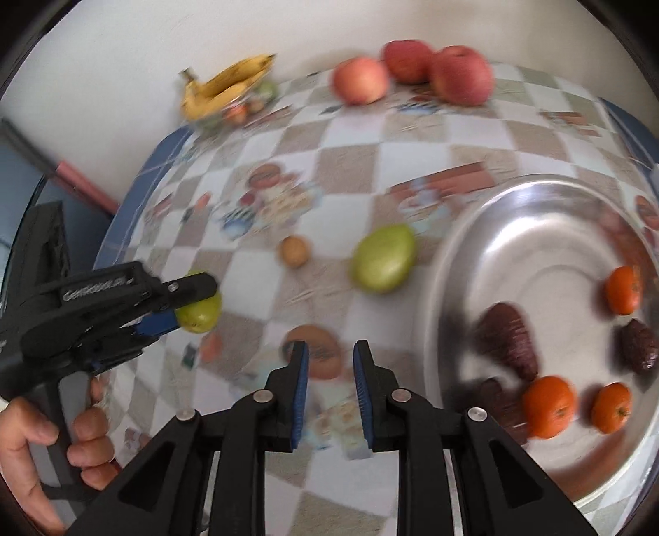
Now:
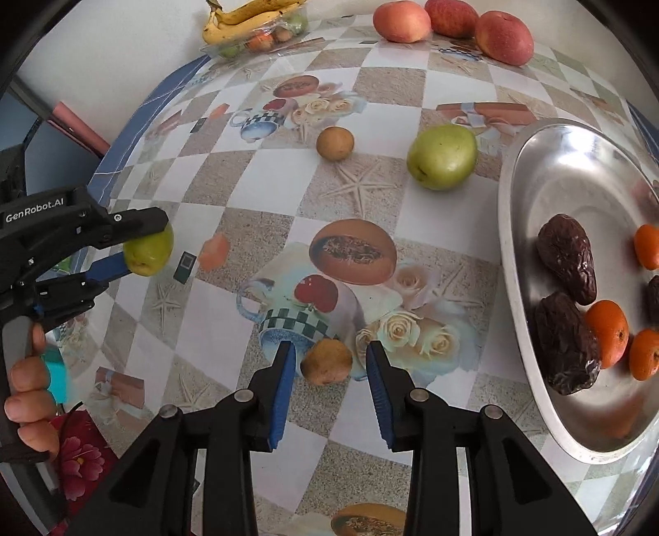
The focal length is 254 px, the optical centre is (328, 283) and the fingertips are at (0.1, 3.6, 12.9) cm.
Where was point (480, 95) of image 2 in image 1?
[432, 165]
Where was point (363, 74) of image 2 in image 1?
[321, 158]
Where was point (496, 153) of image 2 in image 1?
[442, 236]
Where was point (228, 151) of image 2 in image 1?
[213, 249]
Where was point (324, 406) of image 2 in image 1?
[297, 467]
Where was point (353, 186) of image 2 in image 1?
[310, 292]
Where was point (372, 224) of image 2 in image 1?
[325, 329]
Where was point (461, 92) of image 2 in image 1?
[413, 166]
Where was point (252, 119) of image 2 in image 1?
[229, 215]
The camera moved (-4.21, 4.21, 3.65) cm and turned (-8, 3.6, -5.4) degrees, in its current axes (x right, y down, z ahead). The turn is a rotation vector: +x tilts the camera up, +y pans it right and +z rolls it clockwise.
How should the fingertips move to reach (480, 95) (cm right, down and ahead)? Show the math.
In image 1: (432, 165)
Lens distortion: too large to triangulate
Depth by eye ≈ 14.3 cm
Right of the camera ≈ 13.2 cm
Down from the camera ≈ -16.2 cm
Offset = (right, down, depth) - fingertips = (13.2, -16.2, 14.3) - (0.1, 3.6, 12.9) = (13.1, -19.8, 1.4) cm
Between the fingers? no
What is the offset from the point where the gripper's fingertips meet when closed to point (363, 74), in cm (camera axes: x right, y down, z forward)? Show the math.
In image 1: (321, 158)
Lens distortion: too large to triangulate
Depth by eye ≈ 18.4 cm
Right of the camera ≈ 3.5 cm
Down from the camera ≈ -20.5 cm
Offset = (right, down, depth) - fingertips = (3.5, -20.5, 18.4) - (0.1, 3.6, 12.9) = (3.4, -24.1, 5.5) cm
Between the fingers? no
